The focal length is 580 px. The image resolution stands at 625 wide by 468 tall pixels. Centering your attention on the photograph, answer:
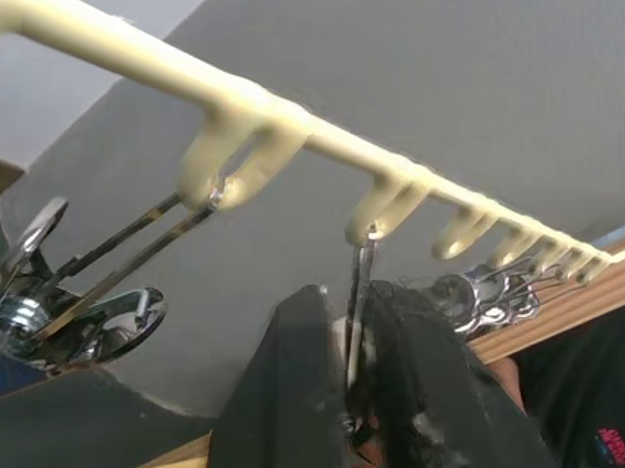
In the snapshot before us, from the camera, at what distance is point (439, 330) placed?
3.13 inches

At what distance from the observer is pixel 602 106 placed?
2.434 ft

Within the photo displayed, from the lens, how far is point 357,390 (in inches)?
3.38

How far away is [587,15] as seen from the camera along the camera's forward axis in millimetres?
737

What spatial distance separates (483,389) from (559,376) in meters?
0.960

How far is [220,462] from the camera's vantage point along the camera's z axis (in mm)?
64

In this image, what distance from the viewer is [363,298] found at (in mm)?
91

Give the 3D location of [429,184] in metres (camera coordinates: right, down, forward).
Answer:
(0.019, -0.008, 0.095)

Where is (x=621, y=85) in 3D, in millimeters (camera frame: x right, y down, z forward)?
(384, -185, 729)

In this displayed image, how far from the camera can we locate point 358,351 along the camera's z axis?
8.8cm

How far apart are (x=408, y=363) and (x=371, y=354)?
13 mm

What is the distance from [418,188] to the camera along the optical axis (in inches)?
3.69
